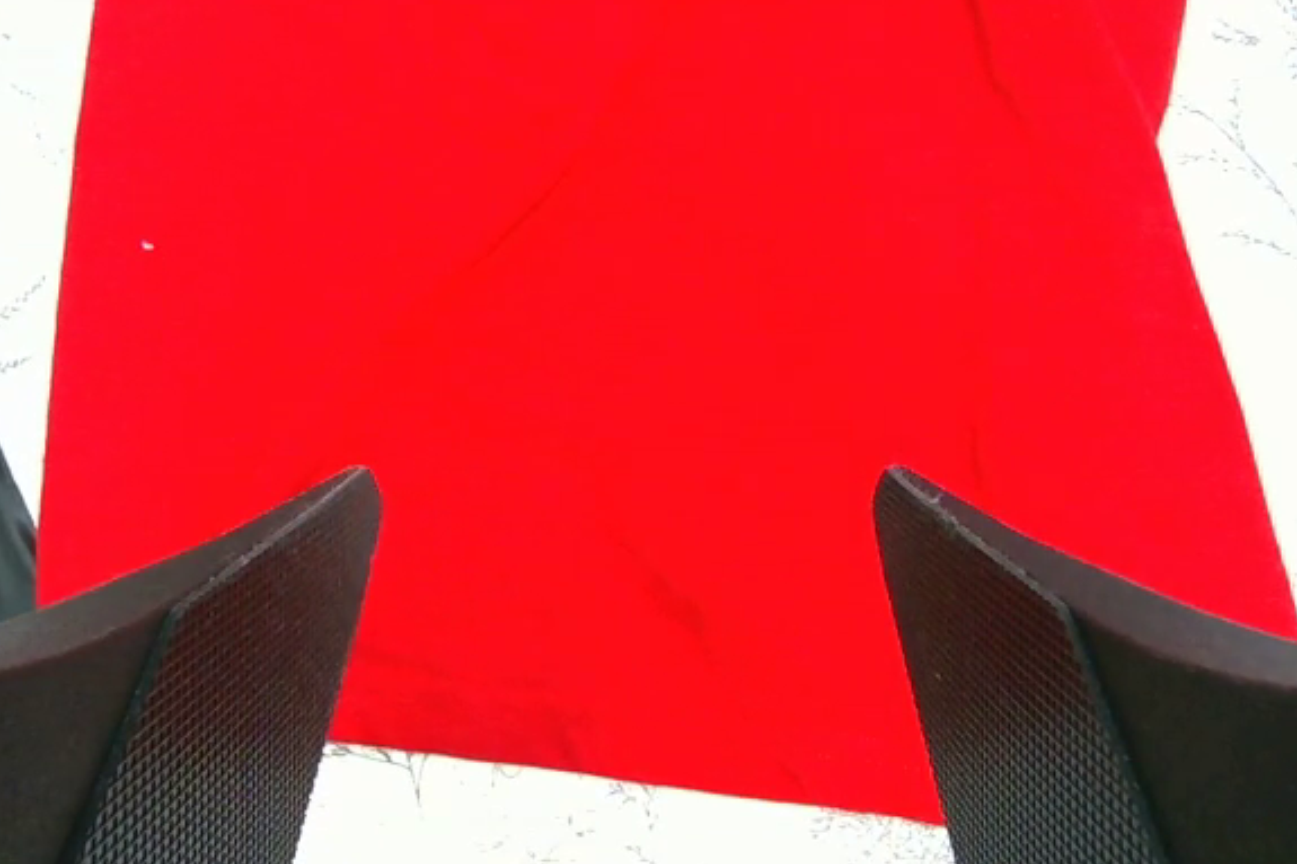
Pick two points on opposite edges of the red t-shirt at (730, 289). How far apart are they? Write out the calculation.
Actual size ≈ 38.2 cm
Edge pixels: (71, 238), (1209, 327)
Size in the image = √((1209 − 71)² + (327 − 238)²) = 1141 px
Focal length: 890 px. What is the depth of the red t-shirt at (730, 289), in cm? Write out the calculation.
Depth = focal length × actual size ÷ size in the image = 890 × 38.2 ÷ 1141 = 29.8 cm
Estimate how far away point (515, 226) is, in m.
0.296
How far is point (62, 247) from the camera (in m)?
0.299
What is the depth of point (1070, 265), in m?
0.291
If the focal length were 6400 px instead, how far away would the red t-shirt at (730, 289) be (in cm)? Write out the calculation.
Depth = focal length × actual size ÷ size in the image = 6400 × 38.2 ÷ 1141 = 214.3 cm
